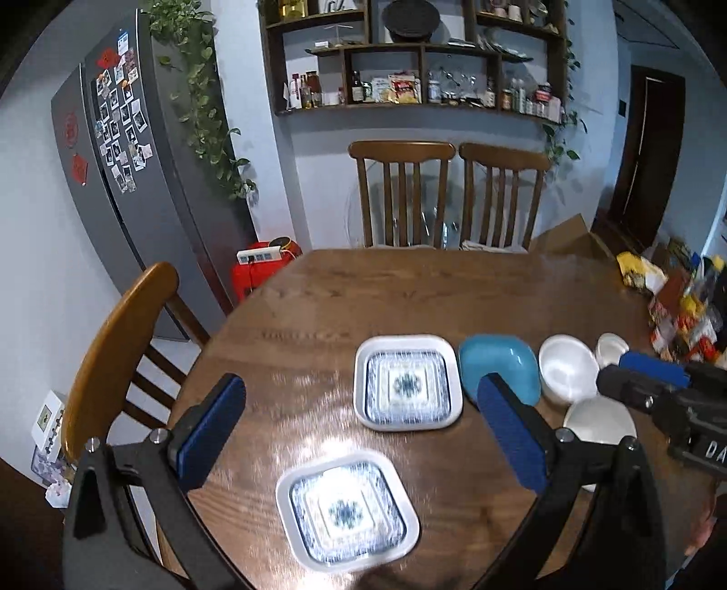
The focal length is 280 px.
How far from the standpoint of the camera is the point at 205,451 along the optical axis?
0.07 meters

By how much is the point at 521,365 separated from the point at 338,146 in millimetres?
1244

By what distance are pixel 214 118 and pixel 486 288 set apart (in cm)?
122.7

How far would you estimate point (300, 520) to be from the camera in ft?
0.82

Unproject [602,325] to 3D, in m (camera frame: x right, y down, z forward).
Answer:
(0.500, 0.062, 0.428)

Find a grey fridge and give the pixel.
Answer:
(136, 182)

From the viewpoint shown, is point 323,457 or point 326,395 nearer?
point 323,457

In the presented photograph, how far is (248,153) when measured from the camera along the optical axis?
3.585ft

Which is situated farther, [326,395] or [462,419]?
[326,395]

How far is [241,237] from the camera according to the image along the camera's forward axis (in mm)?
1329

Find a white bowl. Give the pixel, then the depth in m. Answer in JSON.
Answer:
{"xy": [568, 368], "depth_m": 0.369}

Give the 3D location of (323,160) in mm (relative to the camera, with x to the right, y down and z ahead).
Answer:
(-208, -682, 1276)

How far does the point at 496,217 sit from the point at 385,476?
4.106 ft

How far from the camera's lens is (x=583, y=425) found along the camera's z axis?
0.941 ft

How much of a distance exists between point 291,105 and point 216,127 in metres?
0.35

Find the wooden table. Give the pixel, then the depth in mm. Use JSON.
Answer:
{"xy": [409, 291], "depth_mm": 545}

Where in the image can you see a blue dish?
(500, 368)

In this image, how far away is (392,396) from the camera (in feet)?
1.25

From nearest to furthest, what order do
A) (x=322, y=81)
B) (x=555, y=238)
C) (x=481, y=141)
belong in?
(x=322, y=81), (x=481, y=141), (x=555, y=238)

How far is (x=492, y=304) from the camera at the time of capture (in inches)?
19.74

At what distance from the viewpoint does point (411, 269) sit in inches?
23.48
